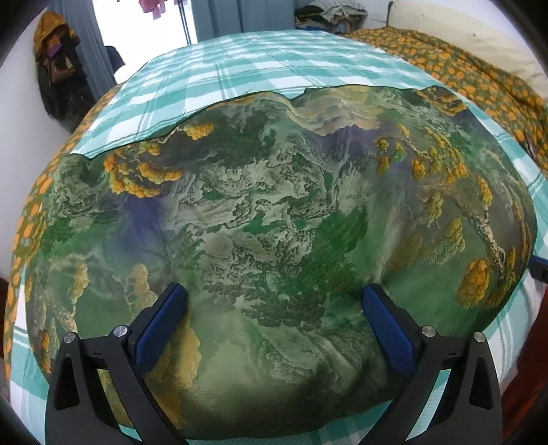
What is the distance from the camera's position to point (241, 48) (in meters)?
0.708

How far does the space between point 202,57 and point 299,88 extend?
26.81 inches

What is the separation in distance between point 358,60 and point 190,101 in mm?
638

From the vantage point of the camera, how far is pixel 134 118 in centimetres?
38.2

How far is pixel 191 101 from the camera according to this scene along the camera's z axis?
1.235 ft

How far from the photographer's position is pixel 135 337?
62mm

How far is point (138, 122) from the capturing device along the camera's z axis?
36.2 cm

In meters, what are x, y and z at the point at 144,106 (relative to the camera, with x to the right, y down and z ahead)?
(-0.336, -0.317, 0.416)

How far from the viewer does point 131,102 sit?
469 millimetres

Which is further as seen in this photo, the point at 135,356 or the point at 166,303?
the point at 166,303

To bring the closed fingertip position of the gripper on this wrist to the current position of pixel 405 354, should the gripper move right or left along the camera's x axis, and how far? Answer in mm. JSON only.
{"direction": "right", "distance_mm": 52}

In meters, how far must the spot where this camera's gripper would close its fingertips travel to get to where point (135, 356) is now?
0.091

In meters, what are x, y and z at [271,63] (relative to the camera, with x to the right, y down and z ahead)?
(-0.002, -0.499, 0.502)

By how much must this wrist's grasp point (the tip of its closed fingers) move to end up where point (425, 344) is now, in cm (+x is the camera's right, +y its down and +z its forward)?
(5.9, 1.0, -7.4)

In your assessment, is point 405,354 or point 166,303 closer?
point 405,354

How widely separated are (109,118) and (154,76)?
0.367 meters

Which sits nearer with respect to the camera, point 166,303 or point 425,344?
point 425,344

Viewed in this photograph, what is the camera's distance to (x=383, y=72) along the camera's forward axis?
0.484 metres

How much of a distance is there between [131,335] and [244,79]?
0.535 meters

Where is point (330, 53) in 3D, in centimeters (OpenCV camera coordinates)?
(22.8, -67.9, 59.8)

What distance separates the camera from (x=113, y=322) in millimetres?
97

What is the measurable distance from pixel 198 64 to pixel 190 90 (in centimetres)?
34.1

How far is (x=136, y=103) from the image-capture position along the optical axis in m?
0.448

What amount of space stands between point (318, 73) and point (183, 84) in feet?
1.233
